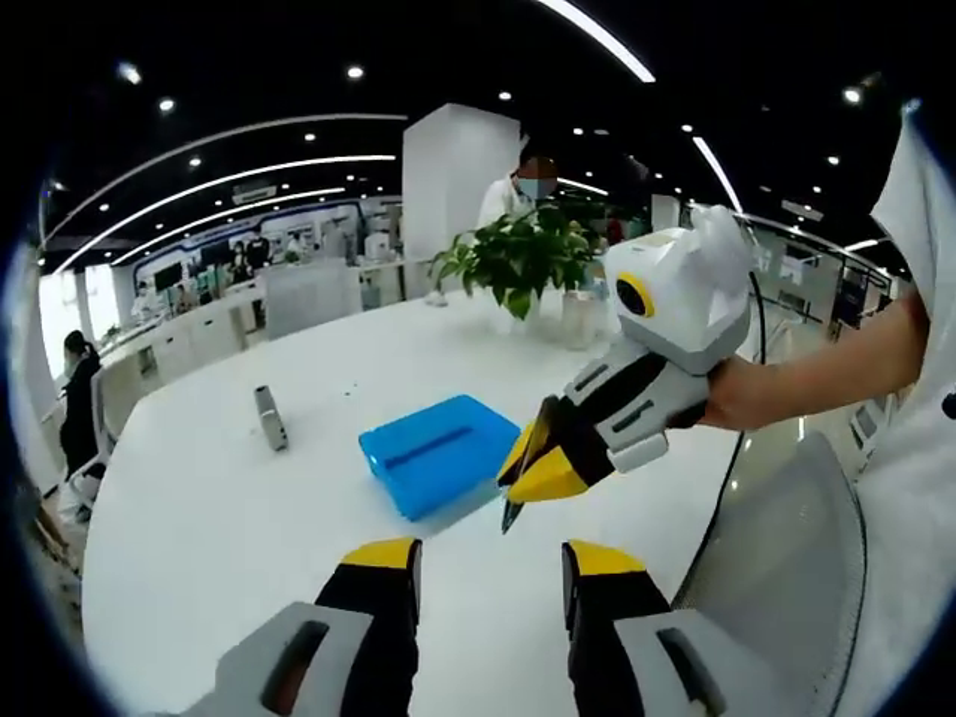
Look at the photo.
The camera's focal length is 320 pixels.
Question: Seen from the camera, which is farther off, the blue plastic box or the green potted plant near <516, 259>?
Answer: The green potted plant

